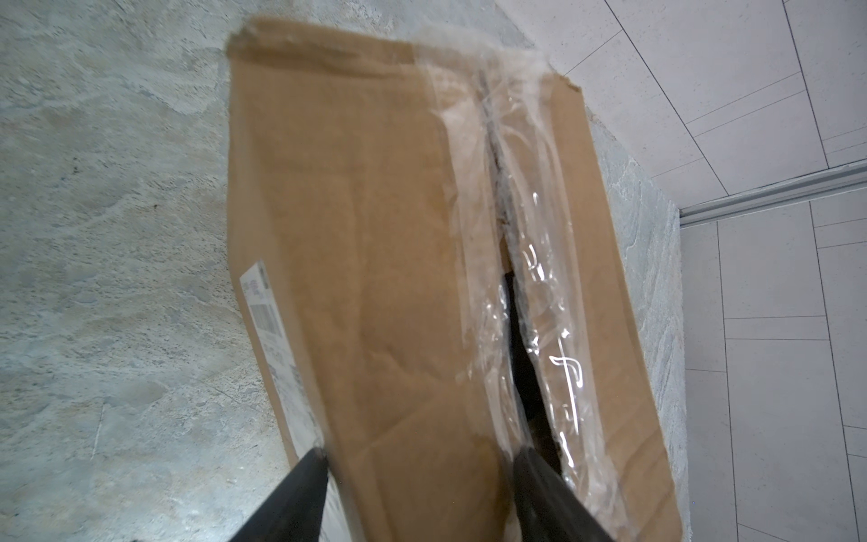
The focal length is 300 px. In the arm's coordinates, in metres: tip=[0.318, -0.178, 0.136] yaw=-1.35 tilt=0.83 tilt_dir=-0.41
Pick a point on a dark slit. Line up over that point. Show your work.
Dark slit: at (516, 338)
Spot straight below the gripper: (416, 464)
Gap right in the picture: about 0.021 m
Gap up in the picture: about 0.035 m
Picture right, in the arm's axes = (cos(yaw), sin(yaw)) = (cos(-1.35), sin(-1.35)) = (0.219, -0.976)
Picture up, in the arm's axes = (-sin(yaw), cos(yaw)) = (0.976, 0.219)
Move = gap right * picture right + gap up * picture up = 0.021 * (0.219, -0.976) + 0.035 * (0.976, 0.219) = (0.039, -0.013) m
Target = tip + move = (0.318, -0.178) + (0.039, -0.013) = (0.357, -0.191) m
Distance to move = sqrt(0.039^2 + (-0.013)^2) = 0.041 m
Lined up to begin with (within 0.02 m)? 0.041 >= 0.02, so no
